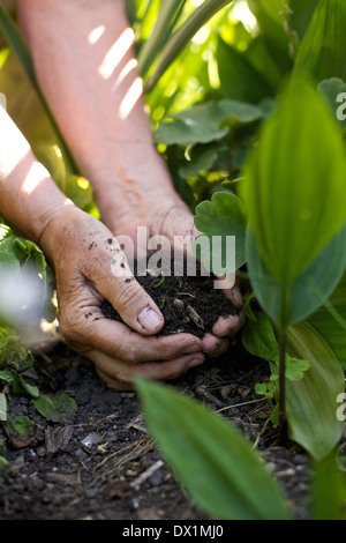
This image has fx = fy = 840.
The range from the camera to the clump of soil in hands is 27.5 inches.
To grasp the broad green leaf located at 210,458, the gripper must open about 1.7 inches.
